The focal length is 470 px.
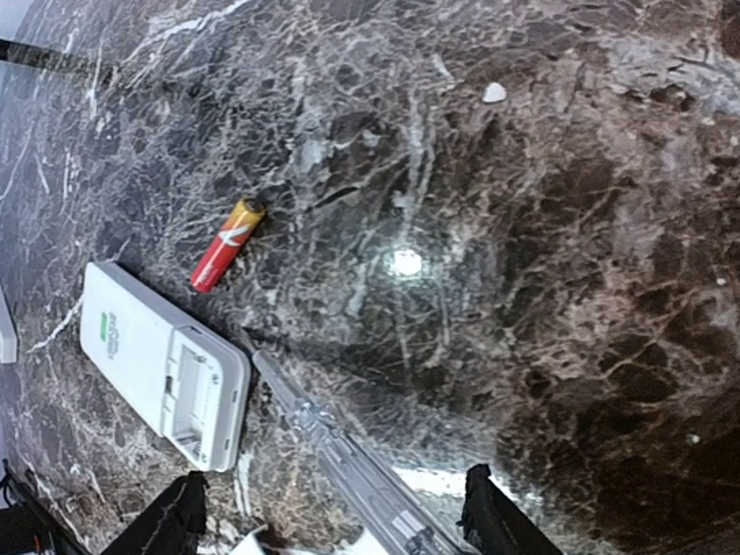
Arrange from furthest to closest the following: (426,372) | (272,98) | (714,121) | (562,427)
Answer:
1. (272,98)
2. (426,372)
3. (562,427)
4. (714,121)

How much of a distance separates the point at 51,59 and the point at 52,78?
0.038 meters

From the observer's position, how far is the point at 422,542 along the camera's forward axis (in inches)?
3.68

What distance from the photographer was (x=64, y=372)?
30.4 cm

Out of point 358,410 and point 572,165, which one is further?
point 358,410

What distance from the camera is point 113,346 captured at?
0.671ft

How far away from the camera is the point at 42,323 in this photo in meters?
0.337

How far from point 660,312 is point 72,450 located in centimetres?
39.1

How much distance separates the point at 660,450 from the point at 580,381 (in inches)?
1.06

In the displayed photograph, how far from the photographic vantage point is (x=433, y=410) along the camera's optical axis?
0.126 meters

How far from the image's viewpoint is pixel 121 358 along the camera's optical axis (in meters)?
0.199

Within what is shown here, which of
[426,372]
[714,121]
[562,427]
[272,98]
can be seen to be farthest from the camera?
[272,98]

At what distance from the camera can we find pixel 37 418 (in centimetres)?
36.7

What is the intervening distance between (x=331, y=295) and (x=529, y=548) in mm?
95

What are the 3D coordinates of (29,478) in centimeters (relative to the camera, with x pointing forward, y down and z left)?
(42.6, 25.2, 41.0)

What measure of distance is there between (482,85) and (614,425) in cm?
9.3

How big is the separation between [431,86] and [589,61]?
0.046 m

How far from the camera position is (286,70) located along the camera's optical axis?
0.159m

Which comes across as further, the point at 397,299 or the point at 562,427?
the point at 397,299

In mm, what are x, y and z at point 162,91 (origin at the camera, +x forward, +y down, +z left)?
(212, -97, 107)

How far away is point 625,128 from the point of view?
0.096m

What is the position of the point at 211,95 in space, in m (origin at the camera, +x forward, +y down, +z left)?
(0.186, -0.080, 0.069)

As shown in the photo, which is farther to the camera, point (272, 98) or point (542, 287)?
point (272, 98)
